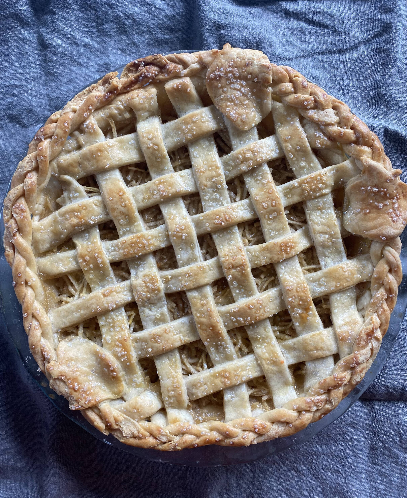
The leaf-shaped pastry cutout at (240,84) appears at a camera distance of 334 millimetres.
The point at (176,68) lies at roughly 339 millimetres from the camera.
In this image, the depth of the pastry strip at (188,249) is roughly 337 millimetres.
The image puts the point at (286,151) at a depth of 339 millimetres.
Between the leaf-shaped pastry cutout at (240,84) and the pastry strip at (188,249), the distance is 103 millimetres.
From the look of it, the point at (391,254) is 335 millimetres from the camera.
